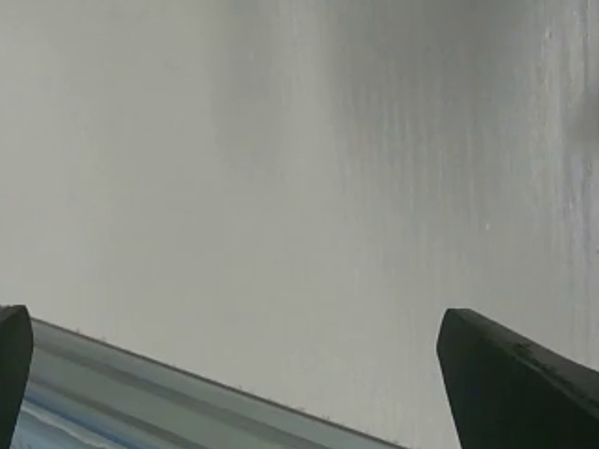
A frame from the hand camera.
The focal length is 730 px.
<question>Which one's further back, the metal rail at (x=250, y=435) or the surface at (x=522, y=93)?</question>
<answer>The metal rail at (x=250, y=435).</answer>
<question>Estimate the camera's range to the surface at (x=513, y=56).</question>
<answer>Approximately 19.6cm.</answer>
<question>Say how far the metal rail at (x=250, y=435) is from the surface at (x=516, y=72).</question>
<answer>Approximately 21.2cm.</answer>
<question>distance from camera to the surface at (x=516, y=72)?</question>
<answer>Approximately 19.7cm.</answer>
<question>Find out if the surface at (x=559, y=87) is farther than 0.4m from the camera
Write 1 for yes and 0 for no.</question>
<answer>0</answer>
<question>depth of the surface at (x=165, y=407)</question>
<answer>Approximately 36.3cm.</answer>
